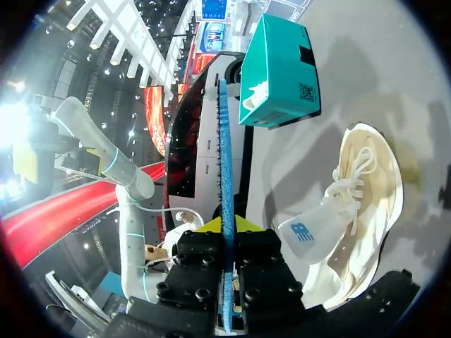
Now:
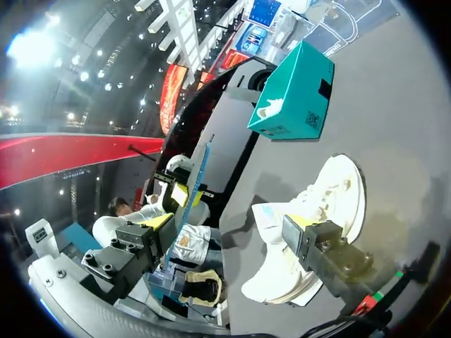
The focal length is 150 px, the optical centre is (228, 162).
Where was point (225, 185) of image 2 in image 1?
[239, 186]
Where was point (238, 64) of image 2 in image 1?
[208, 65]
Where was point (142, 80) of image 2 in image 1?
[123, 112]
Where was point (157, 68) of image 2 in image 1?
[133, 97]
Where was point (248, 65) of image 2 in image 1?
[218, 62]
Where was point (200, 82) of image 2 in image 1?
[179, 95]
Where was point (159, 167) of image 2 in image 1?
[170, 189]
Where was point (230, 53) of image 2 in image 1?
[197, 58]
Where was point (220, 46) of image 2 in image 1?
[186, 54]
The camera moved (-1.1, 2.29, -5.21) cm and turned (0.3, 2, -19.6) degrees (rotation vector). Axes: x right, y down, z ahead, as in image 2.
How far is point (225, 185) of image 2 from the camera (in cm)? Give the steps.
Same point in image 1: (239, 186)
Lens distortion: small
With the camera's turn undone = (239, 186) rotated by (-0.3, -2, 19.6) degrees = (225, 188)
Disparity in y = 188 - 185 = 3 px, too small to triangulate
Depth ≈ 273.2 cm
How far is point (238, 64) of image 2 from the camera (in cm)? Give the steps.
Same point in image 1: (208, 65)
Lens distortion: too large to triangulate
Depth ≈ 247.3 cm
